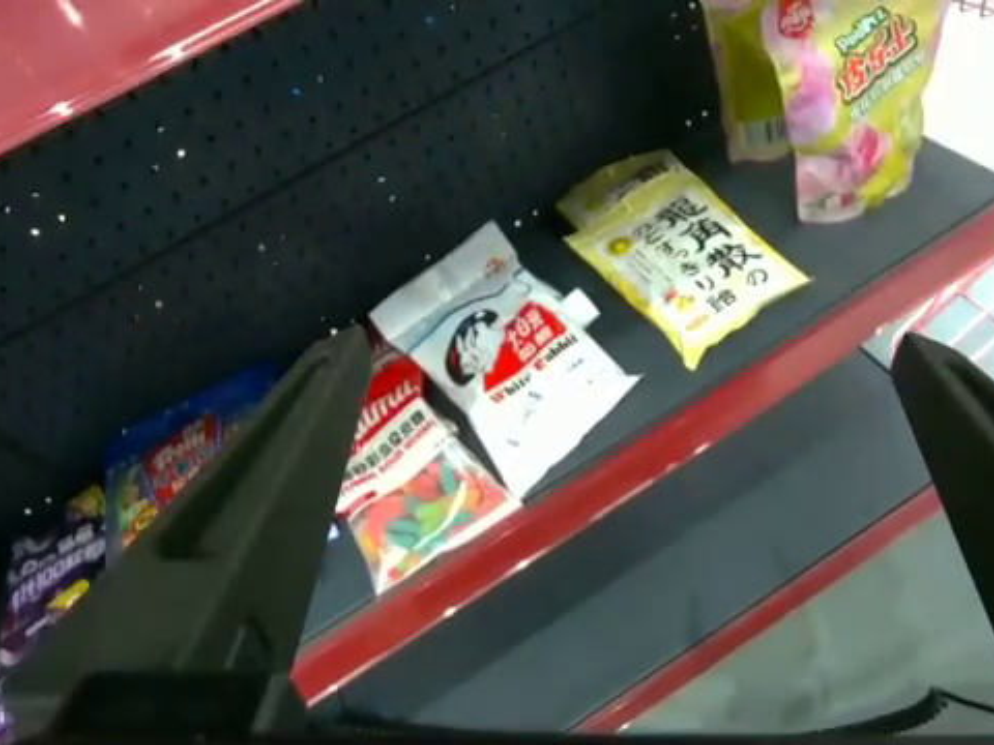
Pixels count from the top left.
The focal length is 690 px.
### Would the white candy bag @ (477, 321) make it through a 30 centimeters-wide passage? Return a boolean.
True

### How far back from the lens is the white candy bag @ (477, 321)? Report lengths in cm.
Depth: 59.5 centimeters.

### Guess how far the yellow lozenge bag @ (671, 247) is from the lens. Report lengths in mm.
About 616 millimeters.

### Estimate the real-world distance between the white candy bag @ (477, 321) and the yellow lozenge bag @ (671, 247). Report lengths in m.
~0.186 meters

